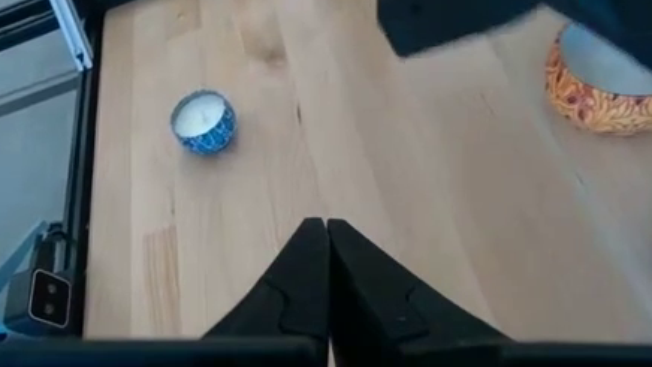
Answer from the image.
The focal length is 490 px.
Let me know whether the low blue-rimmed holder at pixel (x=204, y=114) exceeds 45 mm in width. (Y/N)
Y
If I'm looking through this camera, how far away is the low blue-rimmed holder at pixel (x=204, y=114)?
The low blue-rimmed holder at pixel (x=204, y=114) has a depth from the camera of 47.4 cm.
